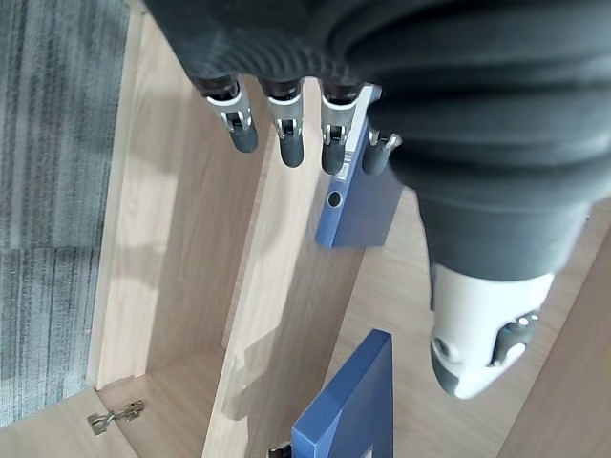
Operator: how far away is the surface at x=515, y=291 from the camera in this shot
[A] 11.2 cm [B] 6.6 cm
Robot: B
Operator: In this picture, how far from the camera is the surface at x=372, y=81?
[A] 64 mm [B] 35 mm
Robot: A
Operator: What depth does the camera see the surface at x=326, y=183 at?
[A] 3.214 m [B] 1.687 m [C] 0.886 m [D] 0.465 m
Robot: D
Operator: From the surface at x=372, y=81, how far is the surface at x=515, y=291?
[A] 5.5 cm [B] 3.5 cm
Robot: A
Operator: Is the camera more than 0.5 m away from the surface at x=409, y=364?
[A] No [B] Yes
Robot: B
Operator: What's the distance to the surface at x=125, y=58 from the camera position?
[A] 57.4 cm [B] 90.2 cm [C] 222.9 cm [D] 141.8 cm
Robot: A
